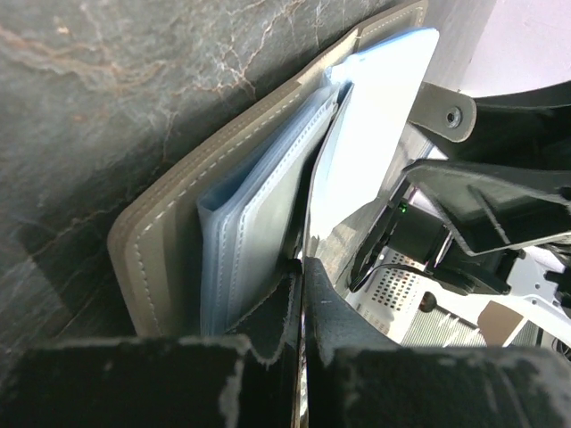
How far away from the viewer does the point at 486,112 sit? 8.5 inches
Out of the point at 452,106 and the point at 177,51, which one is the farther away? The point at 452,106
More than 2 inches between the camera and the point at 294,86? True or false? True
